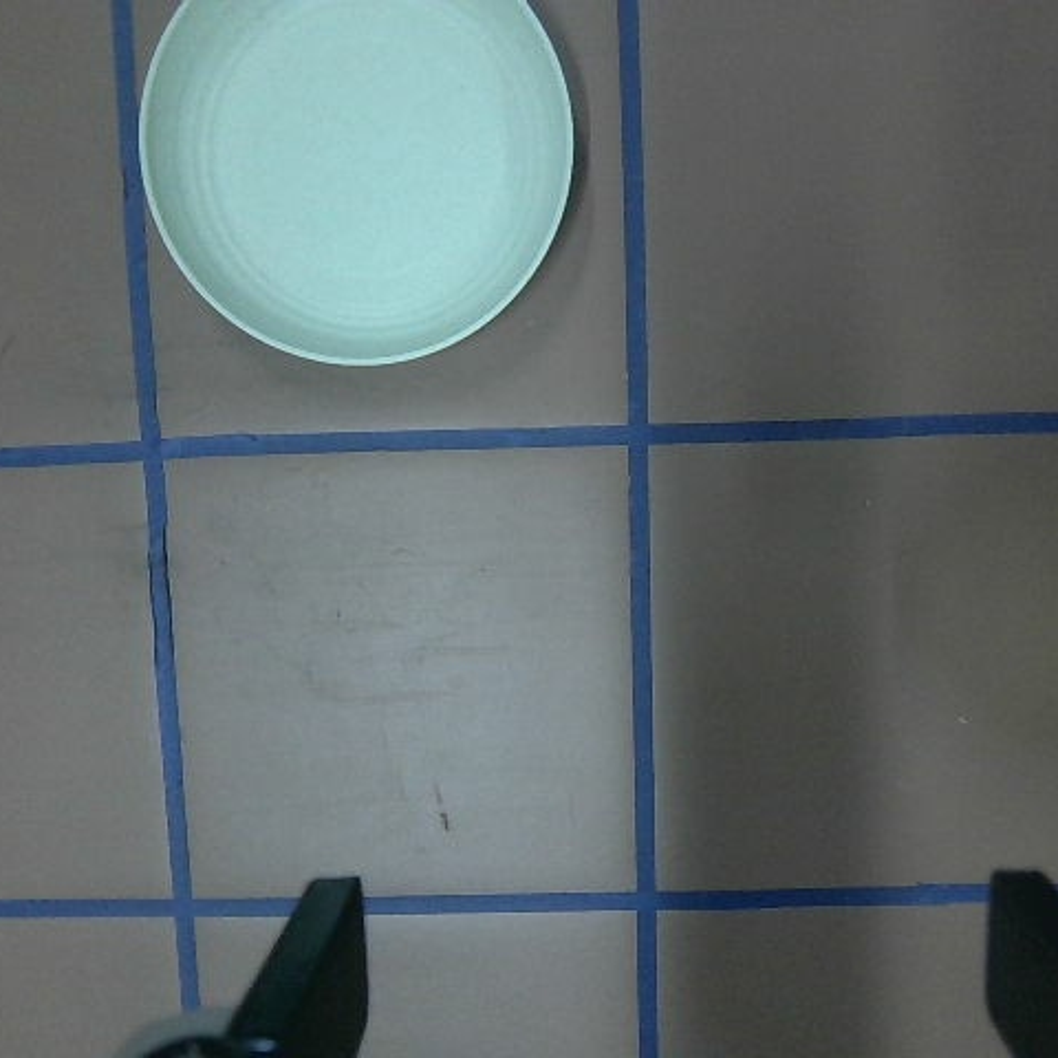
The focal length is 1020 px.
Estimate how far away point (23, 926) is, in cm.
53.6
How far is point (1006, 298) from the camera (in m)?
0.491
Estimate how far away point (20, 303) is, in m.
0.501
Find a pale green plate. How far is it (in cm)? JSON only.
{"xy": [355, 159], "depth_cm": 48.7}
